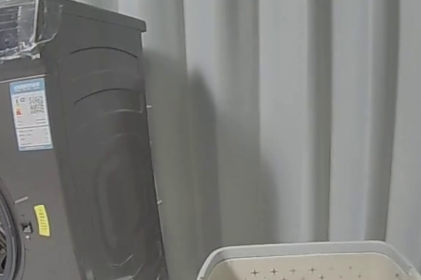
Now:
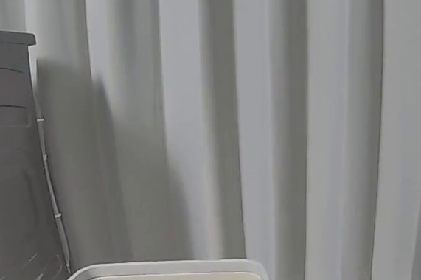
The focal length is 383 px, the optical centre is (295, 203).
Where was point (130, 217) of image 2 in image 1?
[224, 208]
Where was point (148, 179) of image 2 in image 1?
[242, 169]
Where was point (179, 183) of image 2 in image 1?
[271, 174]
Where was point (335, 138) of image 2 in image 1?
out of view
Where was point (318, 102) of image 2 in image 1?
[407, 101]
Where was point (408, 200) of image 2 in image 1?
out of view
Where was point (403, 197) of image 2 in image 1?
out of view
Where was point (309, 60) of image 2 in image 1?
[400, 63]
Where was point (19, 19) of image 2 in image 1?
[111, 8]
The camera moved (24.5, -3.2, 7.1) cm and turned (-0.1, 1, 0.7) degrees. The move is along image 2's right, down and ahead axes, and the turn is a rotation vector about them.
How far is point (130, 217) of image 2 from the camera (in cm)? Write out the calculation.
In image 1: (224, 208)
Lens distortion: too large to triangulate
Depth by eye ≈ 105.4 cm
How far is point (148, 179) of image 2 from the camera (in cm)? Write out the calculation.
In image 1: (242, 169)
Lens distortion: too large to triangulate
Depth by eye ≈ 106.4 cm
